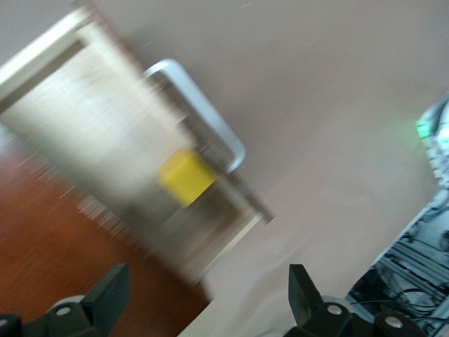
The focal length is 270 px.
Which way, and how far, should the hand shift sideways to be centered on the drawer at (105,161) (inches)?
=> Left 6.0 in.
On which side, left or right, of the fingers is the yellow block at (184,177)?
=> Left.
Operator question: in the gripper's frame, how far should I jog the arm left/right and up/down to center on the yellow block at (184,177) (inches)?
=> Left 1.8 in, then up 1.5 in.
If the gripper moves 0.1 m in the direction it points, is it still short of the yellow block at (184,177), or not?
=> Yep.
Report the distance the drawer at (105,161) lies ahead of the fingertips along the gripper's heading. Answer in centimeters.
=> About 20.5 cm.
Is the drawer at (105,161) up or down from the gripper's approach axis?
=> Up.
